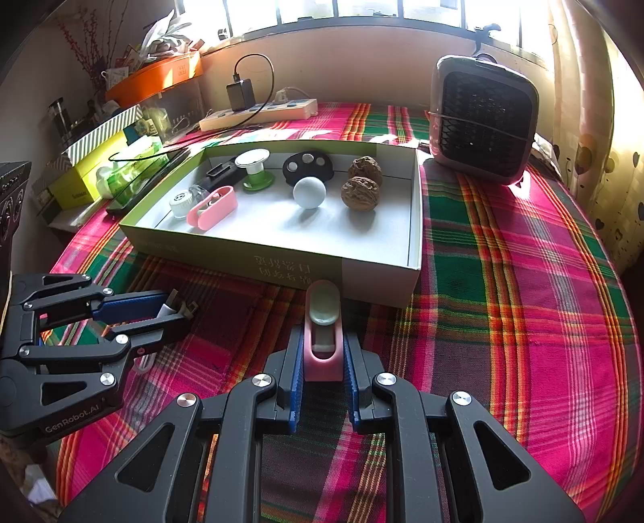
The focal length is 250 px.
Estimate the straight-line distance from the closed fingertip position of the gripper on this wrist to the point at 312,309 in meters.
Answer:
0.022

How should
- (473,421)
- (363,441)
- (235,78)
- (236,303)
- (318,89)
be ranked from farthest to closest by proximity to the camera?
1. (318,89)
2. (235,78)
3. (236,303)
4. (363,441)
5. (473,421)

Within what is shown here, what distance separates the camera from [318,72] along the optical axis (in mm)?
433

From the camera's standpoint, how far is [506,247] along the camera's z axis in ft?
0.510

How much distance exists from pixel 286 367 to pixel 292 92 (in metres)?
0.523

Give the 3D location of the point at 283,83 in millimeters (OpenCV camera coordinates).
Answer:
(-89, -450, 470)

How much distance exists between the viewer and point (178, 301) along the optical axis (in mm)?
140

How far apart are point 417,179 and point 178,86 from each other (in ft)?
2.044

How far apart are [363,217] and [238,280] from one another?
10.3cm

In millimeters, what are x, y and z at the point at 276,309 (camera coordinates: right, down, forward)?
(-26, 23, 144)

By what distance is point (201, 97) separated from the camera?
0.505 metres

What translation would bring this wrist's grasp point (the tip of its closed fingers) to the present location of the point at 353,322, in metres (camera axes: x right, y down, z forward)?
(0.017, -0.007, 0.005)

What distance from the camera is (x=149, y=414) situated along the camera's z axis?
0.102 metres

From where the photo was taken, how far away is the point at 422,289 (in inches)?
5.59

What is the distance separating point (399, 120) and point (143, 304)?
441 mm

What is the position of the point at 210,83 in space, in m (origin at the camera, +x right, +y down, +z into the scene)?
(-0.301, -0.510, 0.488)

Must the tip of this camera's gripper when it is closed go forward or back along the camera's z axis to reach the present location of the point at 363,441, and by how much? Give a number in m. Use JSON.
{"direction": "back", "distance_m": 0.036}

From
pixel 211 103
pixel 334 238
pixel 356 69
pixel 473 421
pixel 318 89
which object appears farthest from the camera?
pixel 211 103

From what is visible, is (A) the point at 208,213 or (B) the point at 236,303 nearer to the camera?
(B) the point at 236,303

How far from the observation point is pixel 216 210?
19.4 cm

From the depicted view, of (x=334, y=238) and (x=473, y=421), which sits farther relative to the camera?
(x=334, y=238)

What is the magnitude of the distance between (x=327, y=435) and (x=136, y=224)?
23.1 cm

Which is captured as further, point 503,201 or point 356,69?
point 356,69

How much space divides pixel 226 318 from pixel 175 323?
33mm

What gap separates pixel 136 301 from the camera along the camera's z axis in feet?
0.407

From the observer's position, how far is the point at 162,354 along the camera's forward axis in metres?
0.128

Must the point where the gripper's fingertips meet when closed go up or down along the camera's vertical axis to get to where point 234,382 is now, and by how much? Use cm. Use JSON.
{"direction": "down", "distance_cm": 2.4}
